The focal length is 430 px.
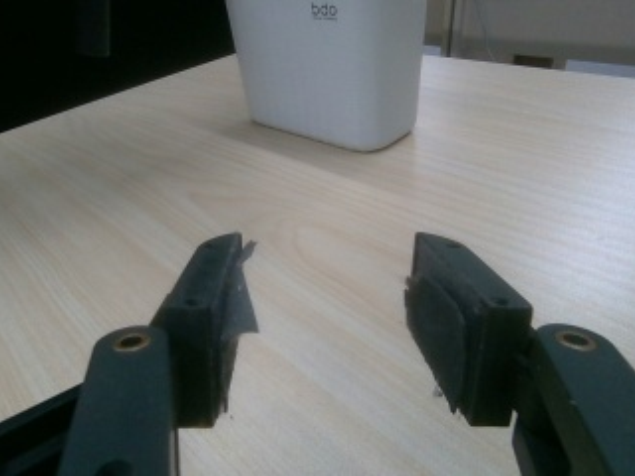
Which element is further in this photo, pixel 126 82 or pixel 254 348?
pixel 126 82

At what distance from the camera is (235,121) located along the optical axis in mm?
386

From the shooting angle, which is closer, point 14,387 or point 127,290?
point 14,387

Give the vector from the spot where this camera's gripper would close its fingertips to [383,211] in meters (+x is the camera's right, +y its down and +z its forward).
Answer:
(0.037, -0.022, 0.143)

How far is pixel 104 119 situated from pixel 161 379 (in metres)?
0.433

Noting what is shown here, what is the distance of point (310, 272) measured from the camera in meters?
0.217

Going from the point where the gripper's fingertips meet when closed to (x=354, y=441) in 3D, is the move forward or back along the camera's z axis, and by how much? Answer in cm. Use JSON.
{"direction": "forward", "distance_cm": 3.5}

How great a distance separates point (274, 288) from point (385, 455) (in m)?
0.092

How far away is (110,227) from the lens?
0.868 feet

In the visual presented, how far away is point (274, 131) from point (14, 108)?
0.354 meters

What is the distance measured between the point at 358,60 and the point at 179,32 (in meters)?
0.447

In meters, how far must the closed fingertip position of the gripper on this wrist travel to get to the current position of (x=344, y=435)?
0.072

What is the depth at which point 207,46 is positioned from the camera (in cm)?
64.9

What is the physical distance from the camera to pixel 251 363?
0.175 meters

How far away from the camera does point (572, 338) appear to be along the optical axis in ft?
0.232

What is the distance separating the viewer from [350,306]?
19.7 centimetres

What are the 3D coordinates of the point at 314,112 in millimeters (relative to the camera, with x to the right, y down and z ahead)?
(-3, -93, 319)

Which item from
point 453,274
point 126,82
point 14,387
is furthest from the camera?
point 126,82

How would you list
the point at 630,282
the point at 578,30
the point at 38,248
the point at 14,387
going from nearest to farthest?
the point at 14,387, the point at 630,282, the point at 38,248, the point at 578,30

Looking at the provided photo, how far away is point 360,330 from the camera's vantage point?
185 mm

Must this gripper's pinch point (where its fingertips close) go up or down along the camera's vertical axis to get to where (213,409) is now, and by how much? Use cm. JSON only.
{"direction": "down", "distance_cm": 2.3}

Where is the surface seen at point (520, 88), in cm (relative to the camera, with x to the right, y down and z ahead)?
(18.0, -13.4, 39.5)

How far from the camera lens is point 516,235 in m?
0.228

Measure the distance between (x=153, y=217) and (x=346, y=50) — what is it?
6.34 inches

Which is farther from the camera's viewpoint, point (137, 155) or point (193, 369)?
point (137, 155)

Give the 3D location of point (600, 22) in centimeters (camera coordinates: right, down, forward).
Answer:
(83.7, -64.0, 133.1)

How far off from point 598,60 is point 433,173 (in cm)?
144.5
